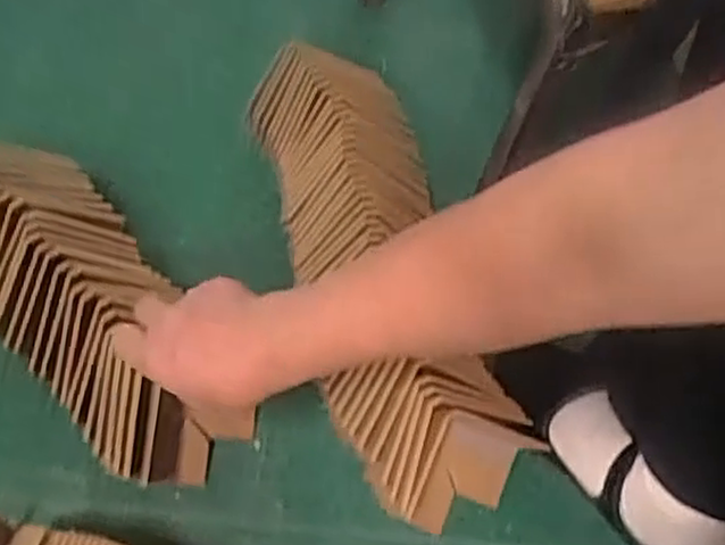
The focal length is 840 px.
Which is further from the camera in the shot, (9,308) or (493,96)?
(493,96)

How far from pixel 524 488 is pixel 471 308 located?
29.9 centimetres

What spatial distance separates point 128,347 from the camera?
1.719 ft

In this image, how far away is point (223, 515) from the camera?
0.60 metres

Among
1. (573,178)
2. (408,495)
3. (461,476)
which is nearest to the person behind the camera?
(573,178)

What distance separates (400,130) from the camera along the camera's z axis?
2.328ft

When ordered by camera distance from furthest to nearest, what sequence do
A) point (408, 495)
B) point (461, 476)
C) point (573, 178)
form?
1. point (461, 476)
2. point (408, 495)
3. point (573, 178)

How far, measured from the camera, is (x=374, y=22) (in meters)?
0.82

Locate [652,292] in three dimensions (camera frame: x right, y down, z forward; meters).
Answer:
(0.117, 0.008, 0.342)

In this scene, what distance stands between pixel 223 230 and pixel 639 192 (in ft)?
1.54

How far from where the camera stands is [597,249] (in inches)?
13.63

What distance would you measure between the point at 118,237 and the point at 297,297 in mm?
229

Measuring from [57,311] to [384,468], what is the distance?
0.848ft

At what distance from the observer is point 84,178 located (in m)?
0.66

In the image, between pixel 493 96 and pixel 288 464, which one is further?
pixel 493 96

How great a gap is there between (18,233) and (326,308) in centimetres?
30.5

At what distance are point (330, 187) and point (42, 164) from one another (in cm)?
22.9

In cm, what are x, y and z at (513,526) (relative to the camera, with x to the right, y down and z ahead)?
(11.1, 18.7, 62.2)

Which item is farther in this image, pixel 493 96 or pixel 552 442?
pixel 493 96

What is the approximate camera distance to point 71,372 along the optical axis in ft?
1.92

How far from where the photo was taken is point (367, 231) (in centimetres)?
63.5

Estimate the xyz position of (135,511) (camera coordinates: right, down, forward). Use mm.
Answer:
(-163, 171, 599)

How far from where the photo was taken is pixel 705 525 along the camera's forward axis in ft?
1.71
